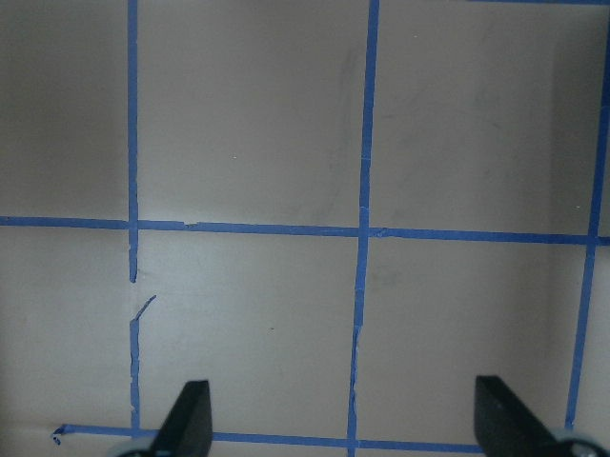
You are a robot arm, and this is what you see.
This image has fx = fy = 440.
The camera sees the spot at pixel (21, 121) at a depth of 46 centimeters.
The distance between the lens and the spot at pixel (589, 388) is 48 centimeters.
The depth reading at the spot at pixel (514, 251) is 46 centimeters.
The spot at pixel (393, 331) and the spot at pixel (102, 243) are 33 centimeters apart.
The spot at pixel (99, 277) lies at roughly 48 centimeters from the camera.
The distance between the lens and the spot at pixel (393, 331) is 48 centimeters.
